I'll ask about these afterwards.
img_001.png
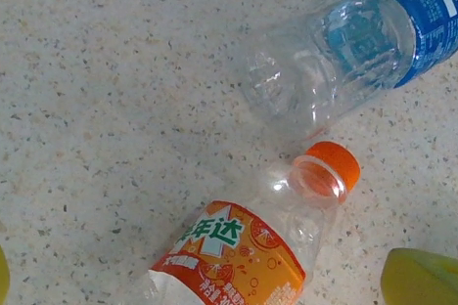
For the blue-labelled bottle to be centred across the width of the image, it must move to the left.
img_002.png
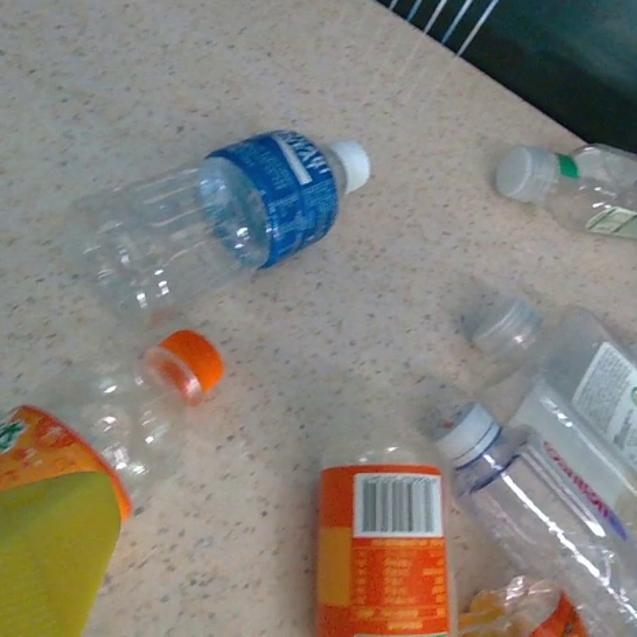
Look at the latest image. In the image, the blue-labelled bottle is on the left.
